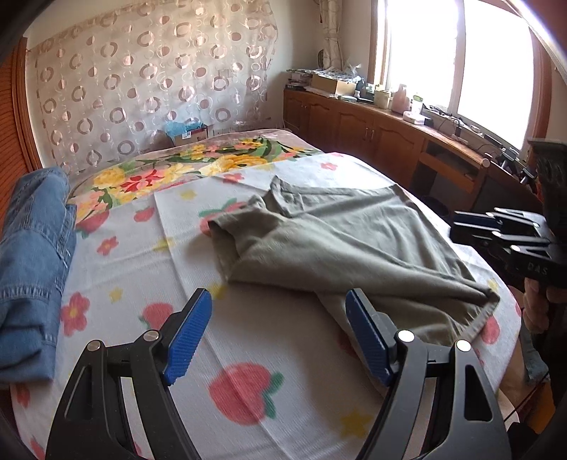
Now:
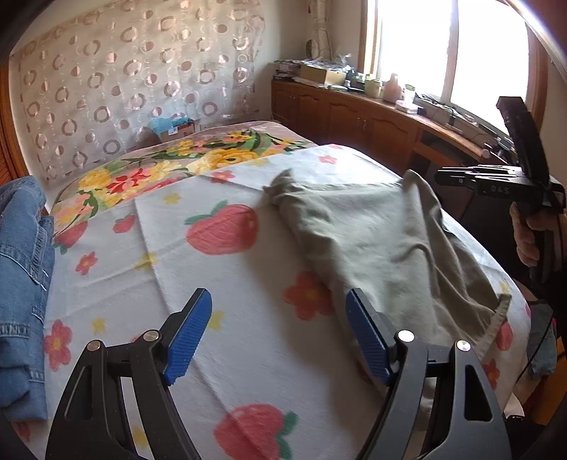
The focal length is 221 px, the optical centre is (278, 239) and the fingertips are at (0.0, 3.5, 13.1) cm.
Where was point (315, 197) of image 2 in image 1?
[310, 197]
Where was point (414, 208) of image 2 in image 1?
[404, 212]
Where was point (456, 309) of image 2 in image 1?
[441, 304]
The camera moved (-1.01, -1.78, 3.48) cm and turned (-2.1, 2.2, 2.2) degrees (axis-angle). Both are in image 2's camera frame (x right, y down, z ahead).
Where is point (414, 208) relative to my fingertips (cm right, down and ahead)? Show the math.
In image 1: (404, 212)
Lens distortion: too large to triangulate
Depth by eye: about 23.8 cm
Right of the camera: about 17.3 cm
Down from the camera: about -3.9 cm
From the fingertips = (right, down, depth) - fingertips = (17.3, -3.9, 23.8) - (0.0, 3.5, 13.1) = (17.3, -7.4, 10.7) cm
Would the fingertips close on that exact spot? no
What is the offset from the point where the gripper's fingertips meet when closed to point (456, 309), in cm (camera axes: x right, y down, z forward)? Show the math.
In image 1: (441, 304)
Lens distortion: too large to triangulate
Depth by eye: about 14.5 cm
Right of the camera: about 16.4 cm
Down from the camera: about 6.5 cm
From the fingertips = (right, down, depth) - fingertips = (16.4, 6.5, 14.5) - (0.0, 3.5, 13.1) = (16.4, 3.0, 1.4) cm
Would the fingertips close on that exact spot? no
